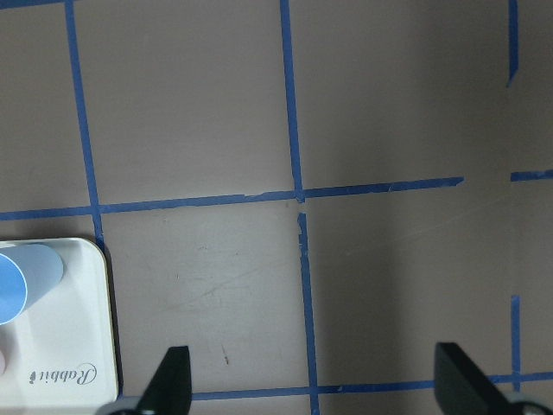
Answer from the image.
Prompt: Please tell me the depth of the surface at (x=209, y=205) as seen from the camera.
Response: 46.6 centimeters

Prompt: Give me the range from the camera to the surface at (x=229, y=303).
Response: 47.9 centimeters

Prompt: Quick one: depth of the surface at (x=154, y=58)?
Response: 44.8 centimeters

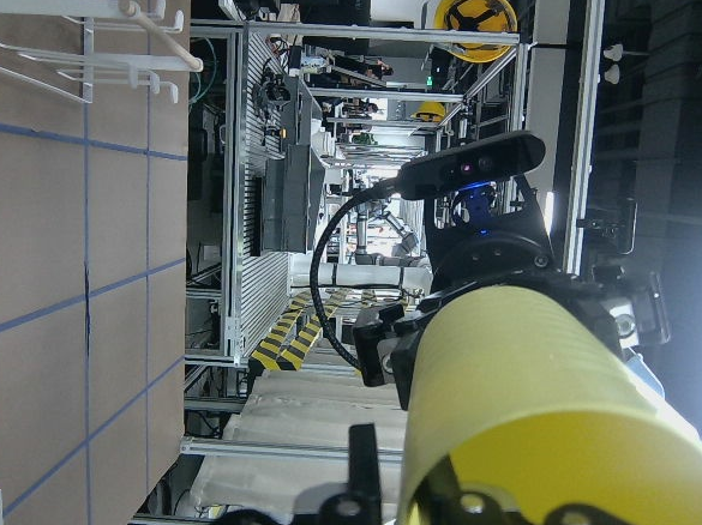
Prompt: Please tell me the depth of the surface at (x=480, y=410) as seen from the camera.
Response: 12.8 centimeters

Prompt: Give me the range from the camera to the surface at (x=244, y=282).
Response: 203.3 centimeters

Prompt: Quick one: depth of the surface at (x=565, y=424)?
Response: 14.5 centimeters

